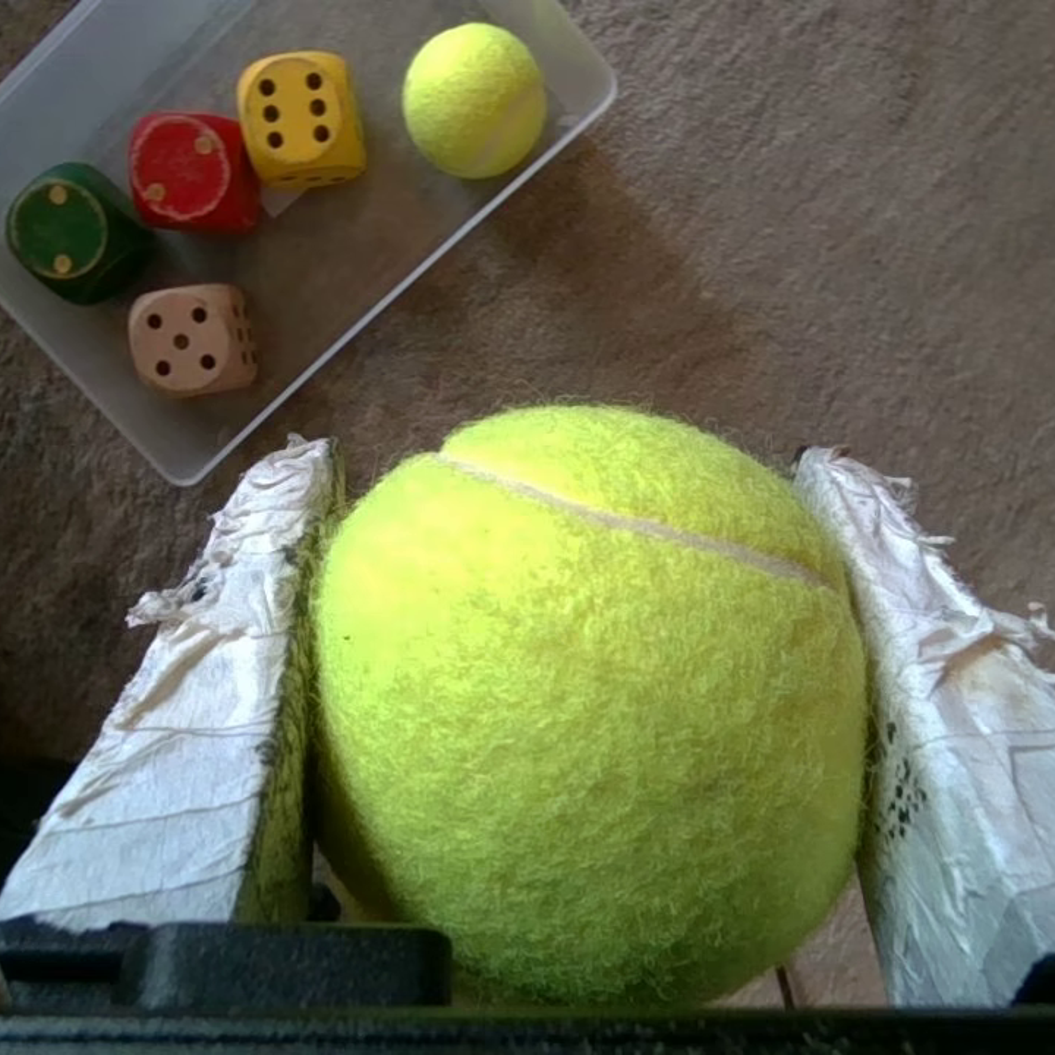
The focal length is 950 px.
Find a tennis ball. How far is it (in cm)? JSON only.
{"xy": [475, 78], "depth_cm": 40.6}
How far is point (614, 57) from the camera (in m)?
0.462
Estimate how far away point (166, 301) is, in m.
0.437
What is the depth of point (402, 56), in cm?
46.0
